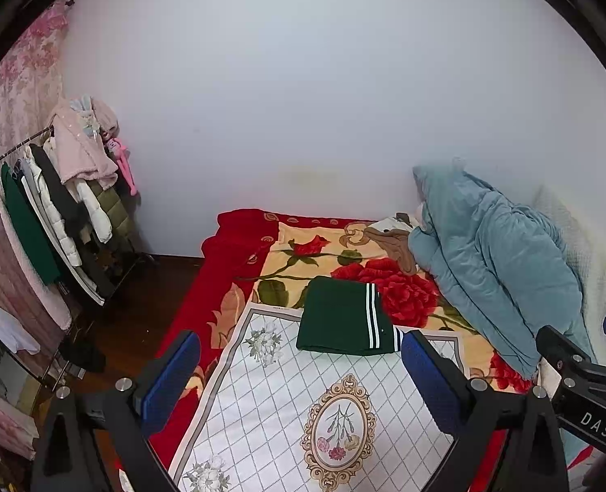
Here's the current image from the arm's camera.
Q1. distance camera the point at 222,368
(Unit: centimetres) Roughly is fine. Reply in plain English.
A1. I'd estimate 68 cm.

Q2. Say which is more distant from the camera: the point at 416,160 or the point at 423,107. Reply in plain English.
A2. The point at 416,160, I'd say.

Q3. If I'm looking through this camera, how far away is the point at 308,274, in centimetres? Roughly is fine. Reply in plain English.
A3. Somewhere near 102 cm.

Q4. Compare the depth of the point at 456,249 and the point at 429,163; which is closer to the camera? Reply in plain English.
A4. The point at 456,249 is nearer the lens.

